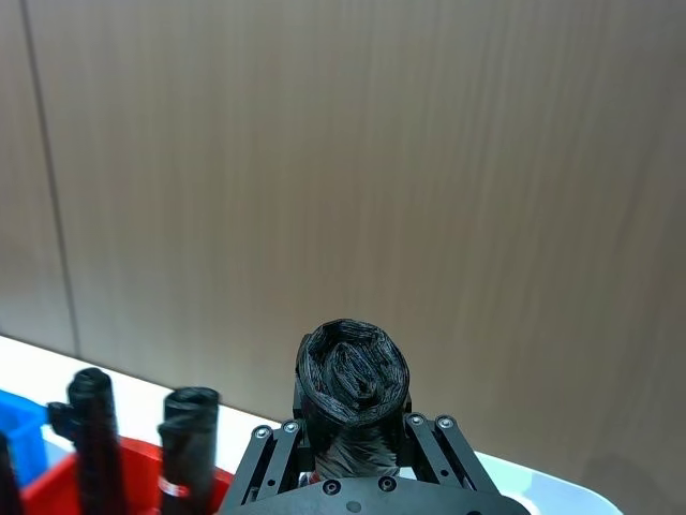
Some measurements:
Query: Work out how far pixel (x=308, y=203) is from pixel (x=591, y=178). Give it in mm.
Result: roughly 270 mm
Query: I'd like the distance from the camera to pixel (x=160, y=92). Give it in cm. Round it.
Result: Its depth is about 48 cm.
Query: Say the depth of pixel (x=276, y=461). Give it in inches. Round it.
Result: About 5 in from the camera.
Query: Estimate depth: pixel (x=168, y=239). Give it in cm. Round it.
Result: Approximately 54 cm.
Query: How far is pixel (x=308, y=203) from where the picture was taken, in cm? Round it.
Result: 46 cm, roughly.
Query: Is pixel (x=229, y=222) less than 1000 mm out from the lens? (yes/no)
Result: yes
